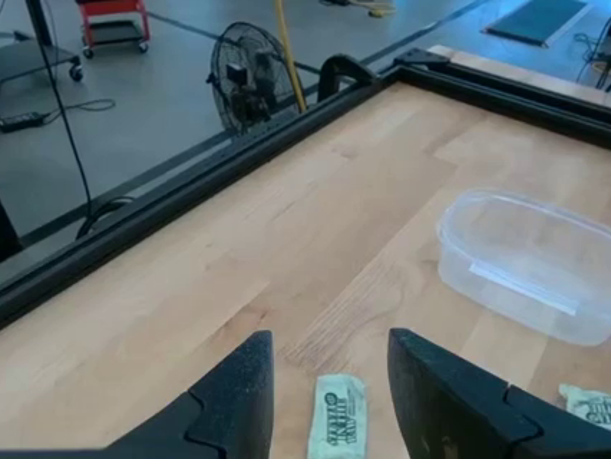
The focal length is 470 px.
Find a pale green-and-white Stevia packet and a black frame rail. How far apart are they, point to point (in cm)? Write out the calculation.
Pale green-and-white Stevia packet: at (336, 446), depth ≈ 26.6 cm
Black frame rail: at (565, 115), depth ≈ 55.7 cm
Gap in the image plane ≈ 42.1 cm
Depth gap = 55.7 − 26.6 = 29.1 cm
Straight-line distance = √(gap in the image plane² + depth gap²) = √(42.1² + 29.1²) = 51.2 cm
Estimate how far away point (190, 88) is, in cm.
255.8
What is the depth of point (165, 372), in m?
0.300
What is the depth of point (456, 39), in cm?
326.1
